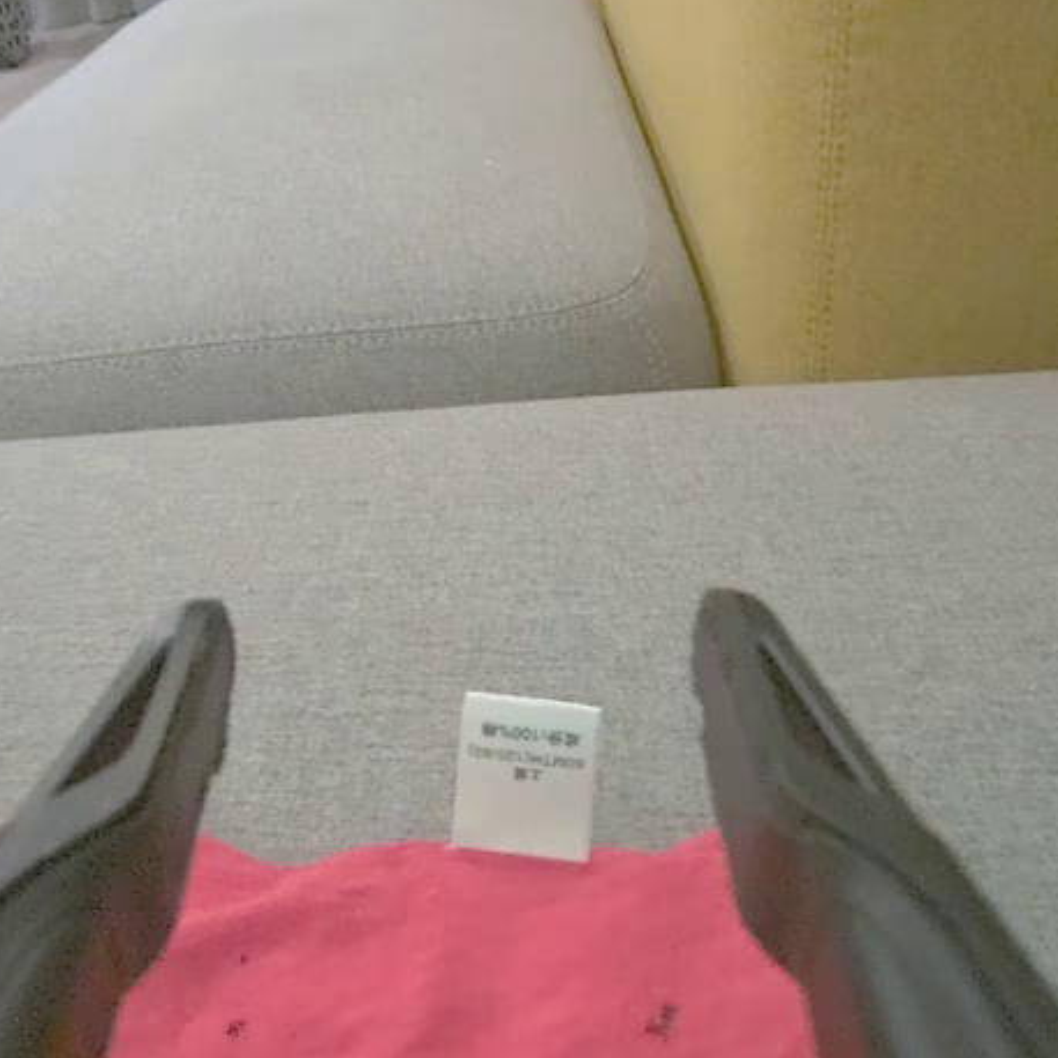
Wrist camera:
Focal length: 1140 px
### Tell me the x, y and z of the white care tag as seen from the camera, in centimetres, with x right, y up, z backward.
[1.5, -4.4, -21.6]

